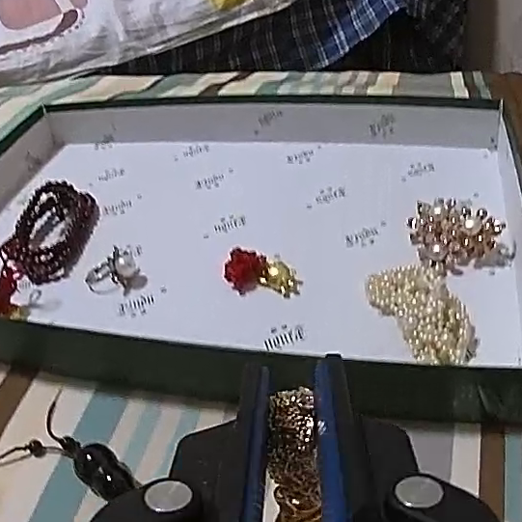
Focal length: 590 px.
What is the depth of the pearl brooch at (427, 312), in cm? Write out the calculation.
True size ≈ 2.7 cm
Edges: (401, 333), (451, 293)
Apparent size = √((451 - 401)² + (333 - 293)²) = 64 px
Depth = focal length × true size / apparent size = 590 × 2.7 / 64 = 24.9 cm
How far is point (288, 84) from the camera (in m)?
0.46
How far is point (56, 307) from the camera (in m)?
0.28
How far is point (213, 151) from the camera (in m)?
0.39
